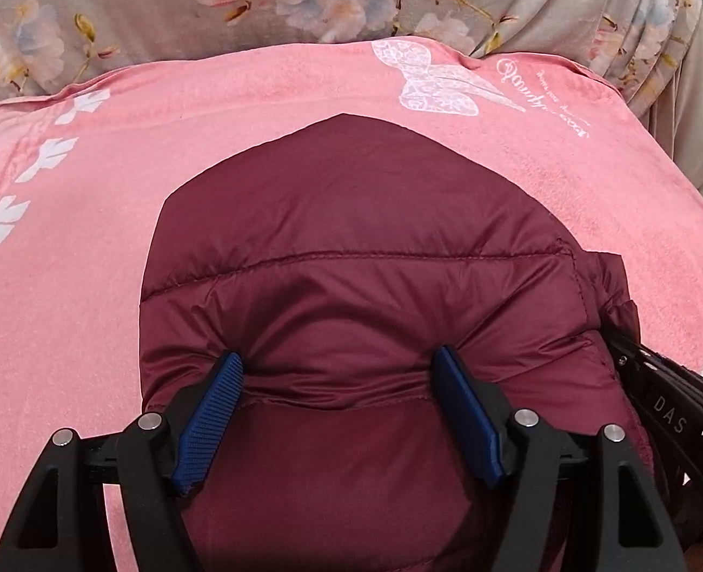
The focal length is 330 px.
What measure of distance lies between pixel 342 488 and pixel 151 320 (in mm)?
97

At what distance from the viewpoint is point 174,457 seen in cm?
6.3

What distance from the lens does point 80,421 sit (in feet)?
0.42

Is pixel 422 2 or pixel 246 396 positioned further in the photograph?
pixel 422 2

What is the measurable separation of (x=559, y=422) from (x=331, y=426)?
0.276 feet

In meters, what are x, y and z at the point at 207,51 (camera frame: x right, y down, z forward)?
(-0.257, -0.423, 0.445)

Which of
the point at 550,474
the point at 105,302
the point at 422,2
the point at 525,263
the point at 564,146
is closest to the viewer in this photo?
the point at 550,474

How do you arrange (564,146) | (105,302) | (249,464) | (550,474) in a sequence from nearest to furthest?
(550,474) < (249,464) < (105,302) < (564,146)

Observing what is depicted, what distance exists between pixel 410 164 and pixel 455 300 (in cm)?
5.8

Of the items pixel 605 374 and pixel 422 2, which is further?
pixel 422 2

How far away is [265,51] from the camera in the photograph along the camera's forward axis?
1.427 ft

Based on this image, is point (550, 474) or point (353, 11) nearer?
point (550, 474)

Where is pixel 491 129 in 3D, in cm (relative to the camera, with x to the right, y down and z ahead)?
(17.4, -18.7, 34.4)

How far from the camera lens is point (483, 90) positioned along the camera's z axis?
1.439 feet

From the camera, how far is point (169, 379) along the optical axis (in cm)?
10.9

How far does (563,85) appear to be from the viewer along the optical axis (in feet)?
1.58

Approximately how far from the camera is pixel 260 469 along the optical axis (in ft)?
0.32

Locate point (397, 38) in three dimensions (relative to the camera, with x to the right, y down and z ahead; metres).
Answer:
(0.092, -0.457, 0.487)

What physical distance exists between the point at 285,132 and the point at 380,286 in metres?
0.28

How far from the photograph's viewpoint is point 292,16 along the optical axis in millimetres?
423

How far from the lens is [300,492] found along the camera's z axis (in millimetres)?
91

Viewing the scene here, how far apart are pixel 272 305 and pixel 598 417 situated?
0.430 feet

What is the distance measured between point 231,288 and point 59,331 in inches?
6.74
